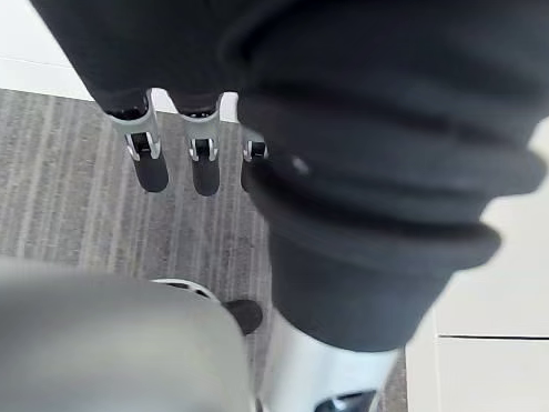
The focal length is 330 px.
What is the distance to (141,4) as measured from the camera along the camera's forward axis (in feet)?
0.207

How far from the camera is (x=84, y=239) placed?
0.597m

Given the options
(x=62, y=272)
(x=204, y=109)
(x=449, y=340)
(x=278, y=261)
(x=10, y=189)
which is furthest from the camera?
(x=10, y=189)

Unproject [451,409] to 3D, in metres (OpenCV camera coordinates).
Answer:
(0.256, 0.294, 0.481)

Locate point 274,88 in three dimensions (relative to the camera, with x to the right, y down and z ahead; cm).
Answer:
(0.0, -2.1, 6.1)

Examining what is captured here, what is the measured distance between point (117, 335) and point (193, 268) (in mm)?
526

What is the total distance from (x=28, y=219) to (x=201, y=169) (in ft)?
1.850

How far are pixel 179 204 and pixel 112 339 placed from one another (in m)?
0.558

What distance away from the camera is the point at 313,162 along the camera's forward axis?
0.057m

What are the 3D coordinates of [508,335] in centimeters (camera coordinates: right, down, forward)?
(28.3, 15.7, 40.9)

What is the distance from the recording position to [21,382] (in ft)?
0.280

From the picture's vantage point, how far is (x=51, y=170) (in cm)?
61.7

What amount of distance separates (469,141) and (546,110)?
17 millimetres

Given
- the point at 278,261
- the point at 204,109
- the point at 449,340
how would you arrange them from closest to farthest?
1. the point at 278,261
2. the point at 204,109
3. the point at 449,340

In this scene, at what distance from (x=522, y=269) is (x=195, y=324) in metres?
0.425

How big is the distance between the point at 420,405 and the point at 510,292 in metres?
0.265

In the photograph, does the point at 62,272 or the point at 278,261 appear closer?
the point at 278,261

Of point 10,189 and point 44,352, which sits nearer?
point 44,352

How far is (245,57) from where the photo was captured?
66mm

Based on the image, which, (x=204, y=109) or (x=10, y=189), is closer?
(x=204, y=109)

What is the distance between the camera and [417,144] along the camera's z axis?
54mm

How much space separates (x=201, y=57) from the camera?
0.239 ft

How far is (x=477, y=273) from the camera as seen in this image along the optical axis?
0.470 metres
